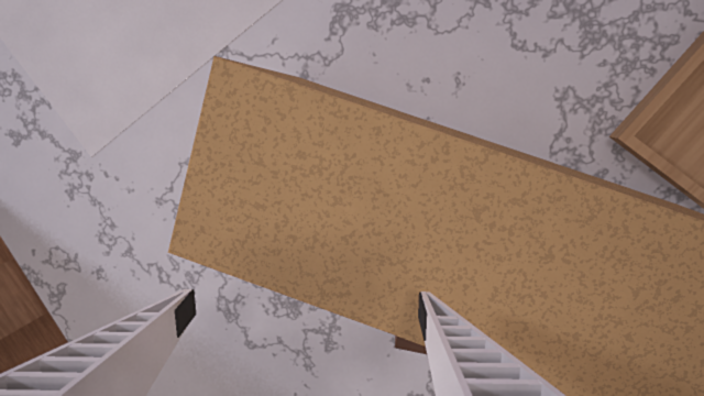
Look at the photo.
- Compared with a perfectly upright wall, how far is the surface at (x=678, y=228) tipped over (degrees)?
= 90
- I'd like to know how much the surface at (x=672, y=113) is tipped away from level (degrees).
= 0
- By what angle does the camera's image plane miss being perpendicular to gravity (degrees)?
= 14
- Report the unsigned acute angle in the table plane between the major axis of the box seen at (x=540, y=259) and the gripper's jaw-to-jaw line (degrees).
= 18
